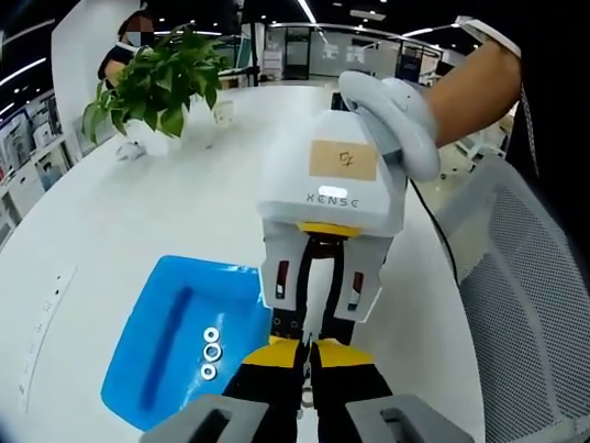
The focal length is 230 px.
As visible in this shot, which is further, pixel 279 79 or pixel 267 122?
pixel 279 79

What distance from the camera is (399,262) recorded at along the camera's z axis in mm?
277

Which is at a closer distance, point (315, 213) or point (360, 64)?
point (315, 213)

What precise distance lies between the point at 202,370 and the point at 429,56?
6340mm

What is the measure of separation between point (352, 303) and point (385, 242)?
47 mm

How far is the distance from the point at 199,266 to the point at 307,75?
20.435ft

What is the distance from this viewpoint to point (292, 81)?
5.165m

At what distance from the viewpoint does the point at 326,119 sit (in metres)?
0.091

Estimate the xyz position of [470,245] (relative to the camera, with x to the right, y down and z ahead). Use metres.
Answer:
(0.281, 0.034, 0.294)

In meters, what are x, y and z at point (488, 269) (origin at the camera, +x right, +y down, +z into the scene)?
(0.286, 0.066, 0.250)

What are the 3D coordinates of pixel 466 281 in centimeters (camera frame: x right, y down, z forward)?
(27.9, 9.4, 29.4)

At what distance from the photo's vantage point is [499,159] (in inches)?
9.17

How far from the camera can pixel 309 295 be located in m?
0.244

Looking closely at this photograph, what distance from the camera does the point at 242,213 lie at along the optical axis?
35.0 cm

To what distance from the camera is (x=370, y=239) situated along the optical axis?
0.460 feet

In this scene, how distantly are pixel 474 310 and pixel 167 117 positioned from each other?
68.8 cm

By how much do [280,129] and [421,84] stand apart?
559.2cm

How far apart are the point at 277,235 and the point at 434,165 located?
104 millimetres

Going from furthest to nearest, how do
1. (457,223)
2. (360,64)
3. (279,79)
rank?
(279,79), (360,64), (457,223)

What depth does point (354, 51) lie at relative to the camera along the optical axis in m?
4.355

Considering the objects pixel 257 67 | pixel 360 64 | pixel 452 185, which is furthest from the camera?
pixel 360 64

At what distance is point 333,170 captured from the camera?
0.084m
